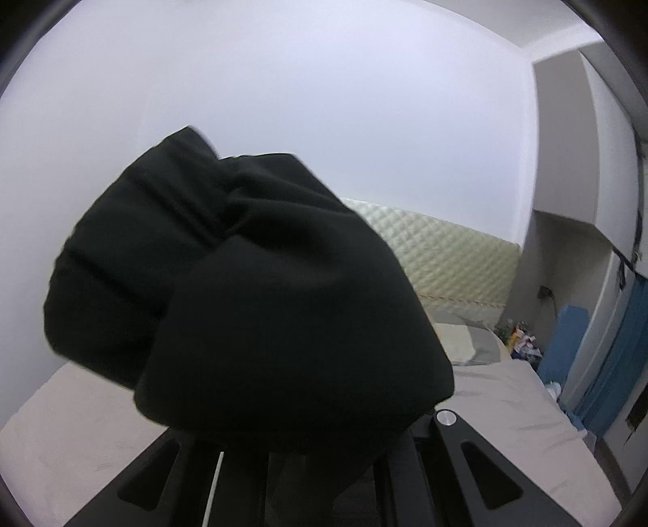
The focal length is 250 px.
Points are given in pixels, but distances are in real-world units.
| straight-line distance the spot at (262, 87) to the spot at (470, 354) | 151cm |
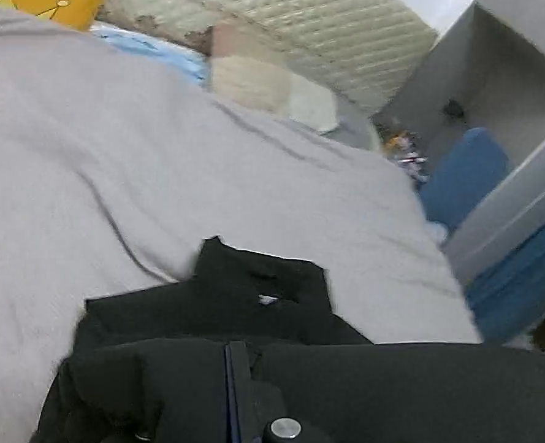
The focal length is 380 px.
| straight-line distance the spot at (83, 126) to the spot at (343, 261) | 55cm |
